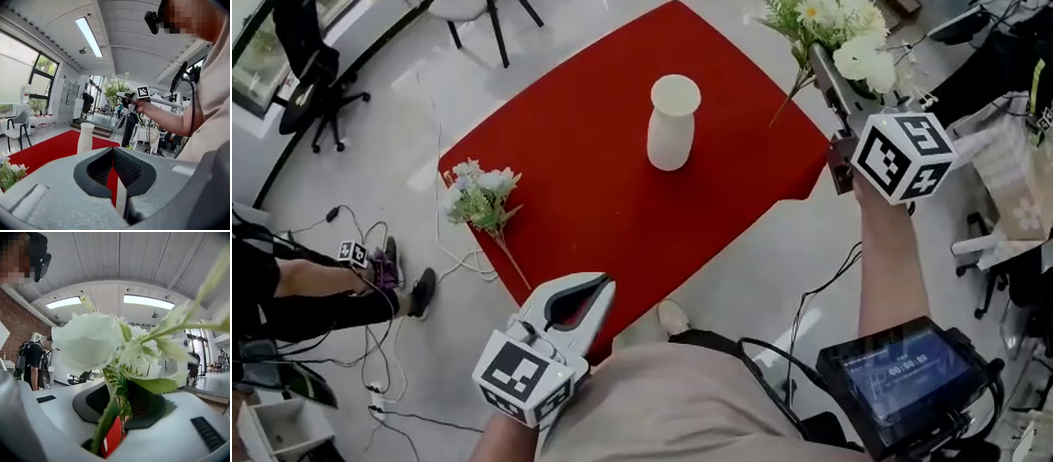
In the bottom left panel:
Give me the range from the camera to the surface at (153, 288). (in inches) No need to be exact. 39 in
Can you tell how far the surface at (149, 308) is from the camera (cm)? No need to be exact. 177 cm
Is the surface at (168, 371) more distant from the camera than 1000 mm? yes
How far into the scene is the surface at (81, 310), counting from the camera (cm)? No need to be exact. 215 cm
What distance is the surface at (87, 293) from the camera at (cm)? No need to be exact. 149 cm
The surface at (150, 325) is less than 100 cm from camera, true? no
